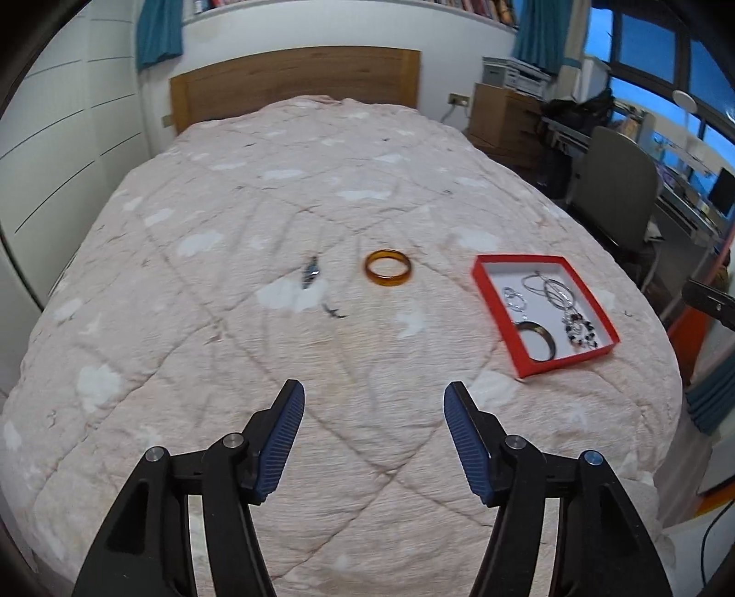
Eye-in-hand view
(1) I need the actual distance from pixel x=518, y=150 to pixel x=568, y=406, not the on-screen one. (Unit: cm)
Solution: 184.6 cm or so.
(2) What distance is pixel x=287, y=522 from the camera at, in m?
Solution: About 0.209 m from the camera.
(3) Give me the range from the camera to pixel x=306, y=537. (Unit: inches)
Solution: About 7.9 in from the camera.
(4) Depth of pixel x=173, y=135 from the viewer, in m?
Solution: Close to 1.257 m.
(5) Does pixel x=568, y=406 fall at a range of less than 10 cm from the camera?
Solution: nope
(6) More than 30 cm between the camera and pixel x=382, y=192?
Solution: yep
